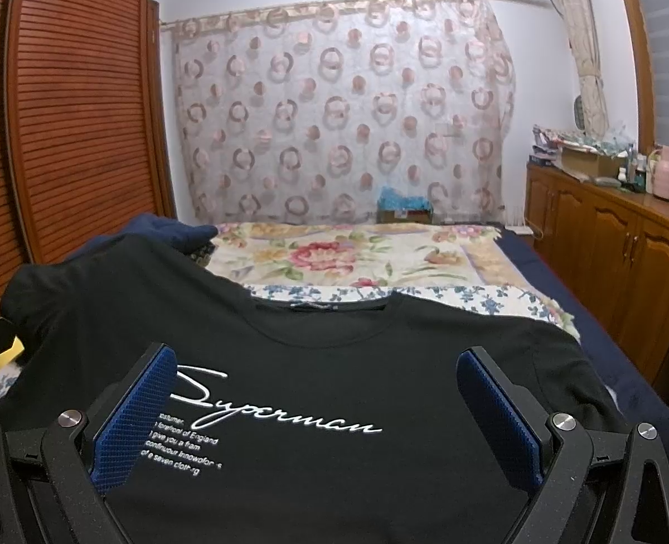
The z-distance from the camera to the surface at (234, 191) is 86.8 inches.
Seen from the camera, the surface at (326, 441) lies at a depth of 9.4 inches.
Looking through the camera, the surface at (334, 386) is about 11.6 inches away.
Comparing the surface at (495, 211) and the surface at (134, 141), the more distant object is the surface at (495, 211).
